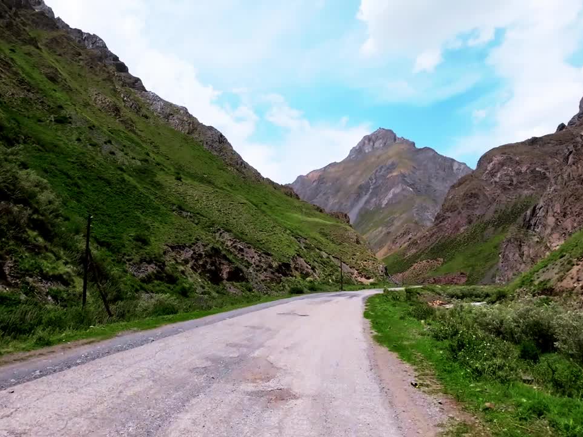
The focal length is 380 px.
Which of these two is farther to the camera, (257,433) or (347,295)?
(347,295)

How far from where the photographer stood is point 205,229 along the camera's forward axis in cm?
4901

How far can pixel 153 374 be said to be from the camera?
26.8 feet

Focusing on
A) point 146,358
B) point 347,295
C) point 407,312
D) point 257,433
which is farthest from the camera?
point 347,295

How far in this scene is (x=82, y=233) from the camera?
87.5 feet

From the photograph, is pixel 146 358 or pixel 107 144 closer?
pixel 146 358

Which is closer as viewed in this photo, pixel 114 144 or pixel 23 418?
pixel 23 418

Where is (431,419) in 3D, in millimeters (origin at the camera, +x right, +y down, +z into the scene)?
(2288, 3294, 6184)

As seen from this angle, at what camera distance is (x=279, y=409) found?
6386 millimetres

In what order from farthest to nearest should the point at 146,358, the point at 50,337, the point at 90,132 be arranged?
the point at 90,132 → the point at 50,337 → the point at 146,358

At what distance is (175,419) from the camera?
5.69m

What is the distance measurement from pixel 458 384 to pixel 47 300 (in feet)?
53.4

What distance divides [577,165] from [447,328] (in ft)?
212

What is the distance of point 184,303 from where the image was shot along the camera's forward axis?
26407 mm

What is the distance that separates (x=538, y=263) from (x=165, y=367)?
44644mm

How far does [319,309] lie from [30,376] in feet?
66.9

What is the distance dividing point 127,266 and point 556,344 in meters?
26.9

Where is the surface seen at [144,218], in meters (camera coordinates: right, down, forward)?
(-15.06, -0.03, 38.72)

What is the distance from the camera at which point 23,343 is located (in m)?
11.4

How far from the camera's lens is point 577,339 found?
1094 cm

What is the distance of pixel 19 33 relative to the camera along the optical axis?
222 ft

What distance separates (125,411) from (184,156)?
7788 cm

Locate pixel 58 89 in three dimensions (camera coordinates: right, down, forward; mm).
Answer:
(-37446, -20734, 60616)
